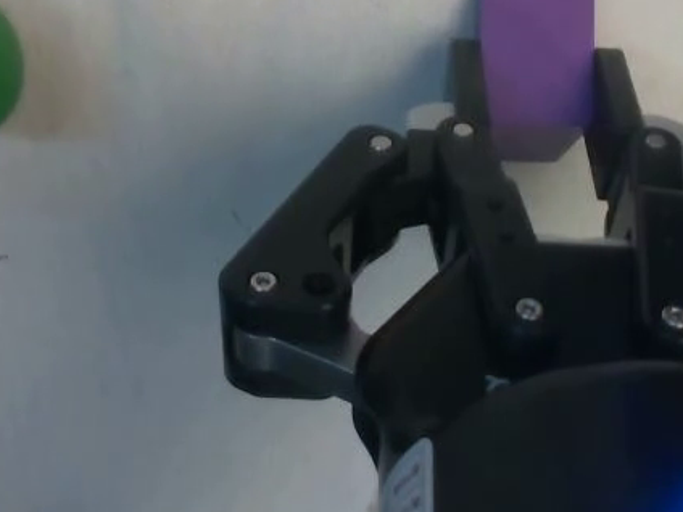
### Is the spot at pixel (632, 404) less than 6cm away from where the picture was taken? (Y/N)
N

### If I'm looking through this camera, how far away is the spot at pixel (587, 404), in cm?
11.4cm

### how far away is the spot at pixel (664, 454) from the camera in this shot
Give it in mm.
107mm

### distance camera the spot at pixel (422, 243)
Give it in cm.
29.8cm

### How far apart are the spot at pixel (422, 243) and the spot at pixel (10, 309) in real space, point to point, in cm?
12.9cm

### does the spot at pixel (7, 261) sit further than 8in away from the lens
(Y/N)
Y

